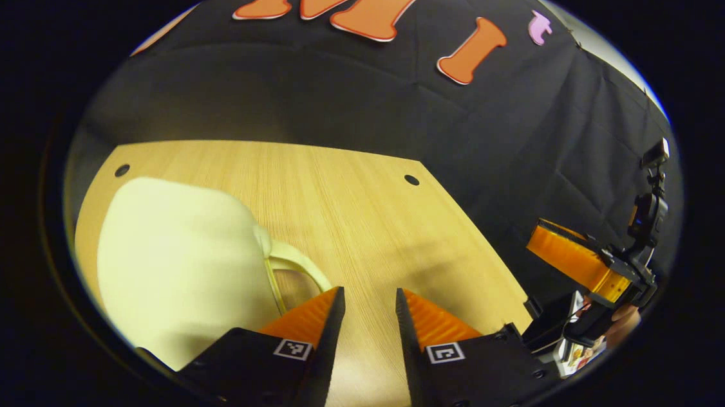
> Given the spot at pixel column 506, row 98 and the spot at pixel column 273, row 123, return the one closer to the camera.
spot at pixel column 273, row 123
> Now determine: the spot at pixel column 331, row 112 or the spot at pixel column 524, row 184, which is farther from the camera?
spot at pixel column 524, row 184
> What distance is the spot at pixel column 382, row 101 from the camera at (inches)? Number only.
20.3
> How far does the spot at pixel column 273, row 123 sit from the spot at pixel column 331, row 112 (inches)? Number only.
6.4
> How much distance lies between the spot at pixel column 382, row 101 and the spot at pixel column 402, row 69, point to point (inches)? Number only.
4.8
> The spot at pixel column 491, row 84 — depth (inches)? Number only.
19.5
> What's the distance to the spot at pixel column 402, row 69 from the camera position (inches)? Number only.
17.2
